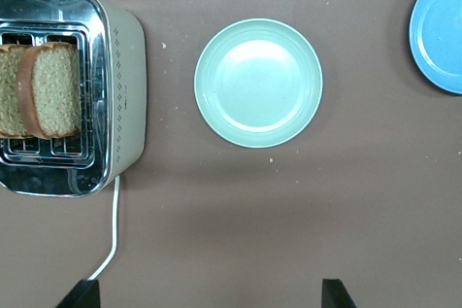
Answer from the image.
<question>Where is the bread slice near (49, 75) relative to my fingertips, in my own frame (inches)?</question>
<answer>Left: 7.6 inches / up: 4.6 inches / forward: 9.9 inches</answer>
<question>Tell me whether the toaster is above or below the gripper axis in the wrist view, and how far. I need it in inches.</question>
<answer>Up: 7.4 inches</answer>
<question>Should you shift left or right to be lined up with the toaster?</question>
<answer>Left</answer>
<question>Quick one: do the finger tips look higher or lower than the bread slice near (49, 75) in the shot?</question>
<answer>Lower</answer>
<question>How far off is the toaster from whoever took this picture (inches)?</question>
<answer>About 16.4 inches</answer>
